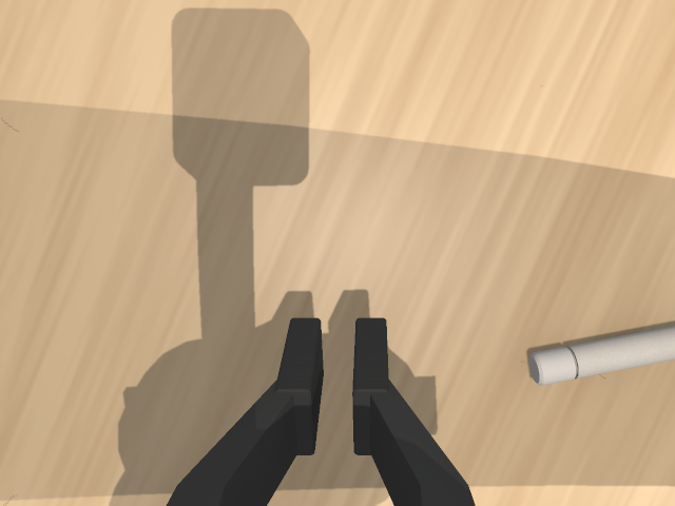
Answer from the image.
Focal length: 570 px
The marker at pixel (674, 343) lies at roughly 19.3cm from the camera.
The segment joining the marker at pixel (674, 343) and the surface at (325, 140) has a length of 14.0cm.
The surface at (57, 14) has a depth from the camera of 18.6cm.
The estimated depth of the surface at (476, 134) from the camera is 19.5cm.
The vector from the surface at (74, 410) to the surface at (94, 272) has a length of 4.8cm.
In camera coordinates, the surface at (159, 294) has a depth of 19.7cm.
